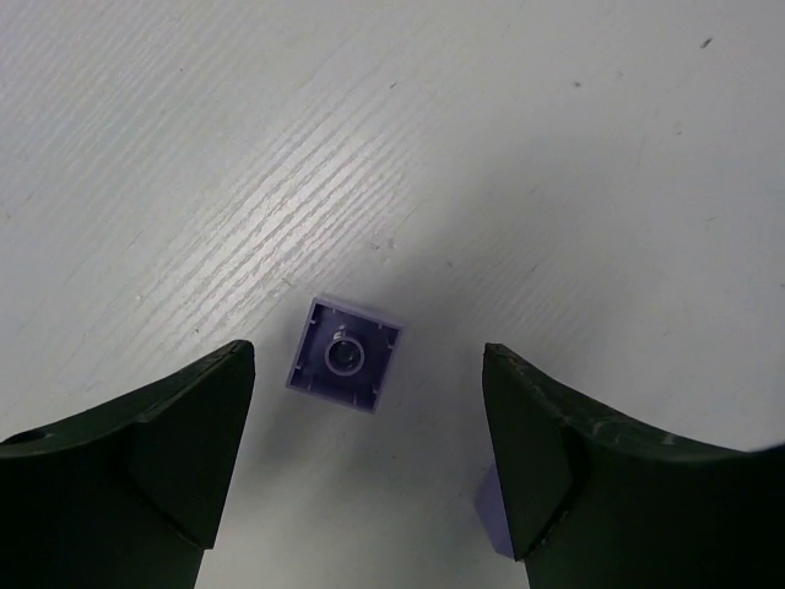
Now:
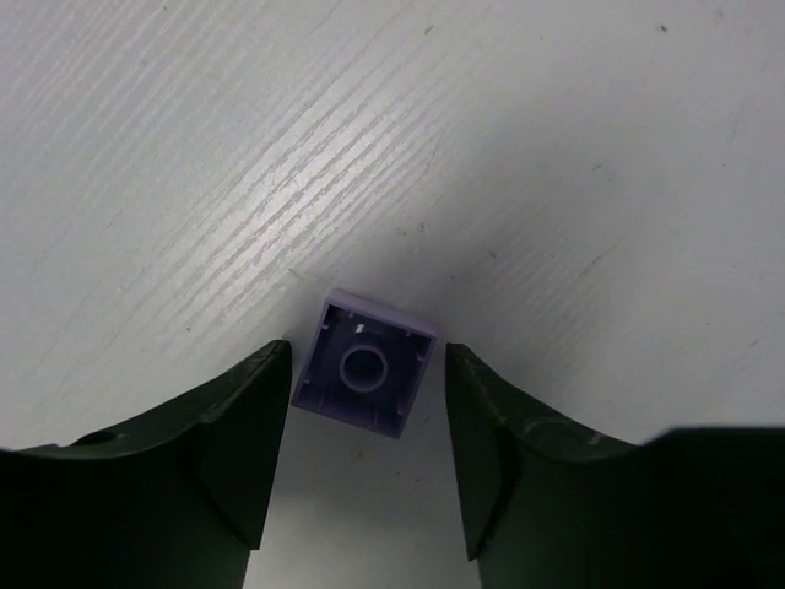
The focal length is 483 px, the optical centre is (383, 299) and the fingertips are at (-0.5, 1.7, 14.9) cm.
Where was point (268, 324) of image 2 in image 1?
[264, 324]
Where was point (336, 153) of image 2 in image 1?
[320, 183]
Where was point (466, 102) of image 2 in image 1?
[424, 142]
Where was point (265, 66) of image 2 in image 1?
[262, 115]
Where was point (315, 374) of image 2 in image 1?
[305, 361]
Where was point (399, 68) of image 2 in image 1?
[370, 115]
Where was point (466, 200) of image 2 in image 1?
[427, 220]
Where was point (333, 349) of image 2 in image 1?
[320, 340]
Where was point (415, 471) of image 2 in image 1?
[391, 449]
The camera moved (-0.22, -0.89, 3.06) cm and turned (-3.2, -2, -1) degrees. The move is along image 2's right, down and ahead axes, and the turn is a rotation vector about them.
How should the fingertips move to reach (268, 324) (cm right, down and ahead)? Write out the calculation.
In image 1: (264, 324)
Lens distortion: small
Corrected for the turn = (264, 324) rotated by (3.2, 2, 1) degrees = (282, 295)
Shift in y = 295 - 324 = -29 px
Pixels from centre = 295 - 299 = -4 px
Depth = (focal length · move down - pixels from centre · move ahead) / shift = (483 · (-0.89) - (-4) · 3.06) / (-29) = (-429.87 - (-12.24)) / (-29) = -417.63 / (-29) = 14.4 cm
Right of the camera = (x - centre x) · depth / focal length = (268 - 383) · 14.4 / 483 = -3.4 cm
Down from the camera = (y - centre y) · depth / focal length = (324 - 299) · 14.4 / 483 = 0.7 cm
Offset = (right, down, depth) - fingertips = (-3.4, 0.7, 14.4) - (-0.5, 1.7, 14.9) = (-2.9, -1.0, -0.5) cm
Between the fingers? maybe
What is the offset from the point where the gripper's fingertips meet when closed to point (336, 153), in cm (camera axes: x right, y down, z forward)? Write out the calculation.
In image 1: (320, 183)
Lens distortion: small
Corrected for the turn = (320, 183) rotated by (3.2, 2, 1) degrees = (339, 154)
Shift in x = 339 - 336 = 3 px, too small to triangulate
Depth by eye ≈ 14.1 cm
Right of the camera = (x - centre x) · depth / focal length = (336 - 383) · 14.1 / 483 = -1.4 cm
Down from the camera = (y - centre y) · depth / focal length = (153 - 299) · 14.1 / 483 = -4.3 cm
Offset = (right, down, depth) - fingertips = (-1.4, -4.3, 14.1) - (-0.5, 1.7, 14.9) = (-0.9, -6.0, -0.8) cm
Between the fingers? no
